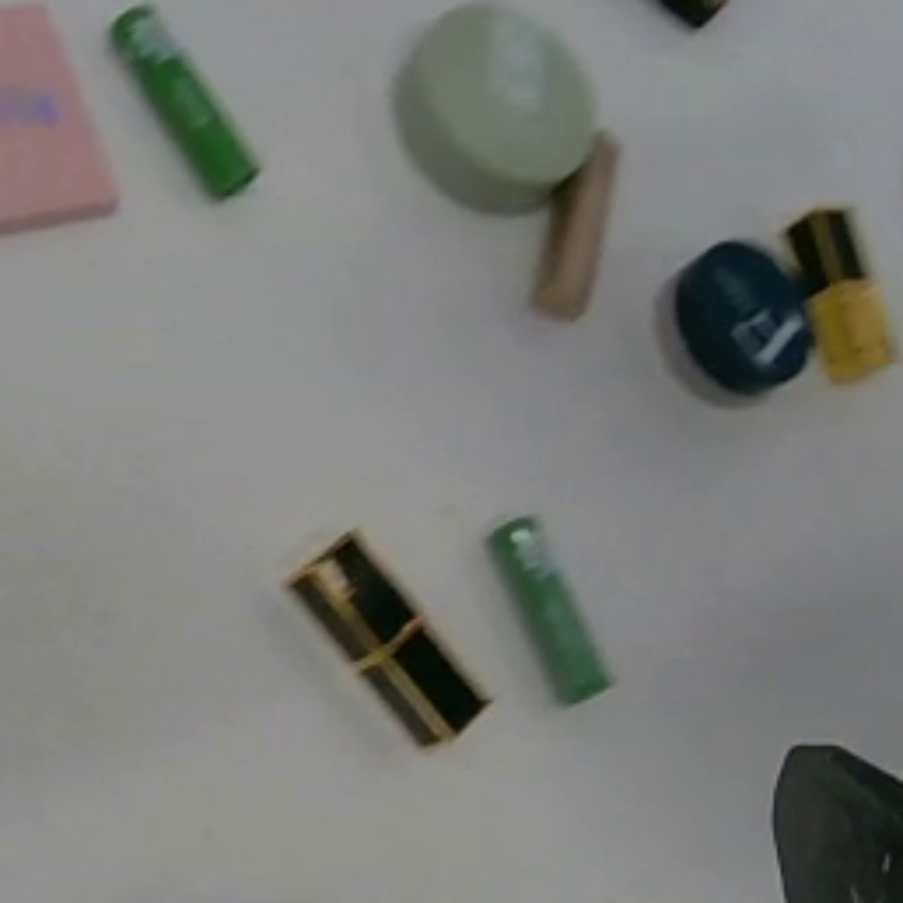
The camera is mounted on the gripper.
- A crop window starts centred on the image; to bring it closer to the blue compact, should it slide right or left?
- Right
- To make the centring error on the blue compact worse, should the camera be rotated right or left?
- Left
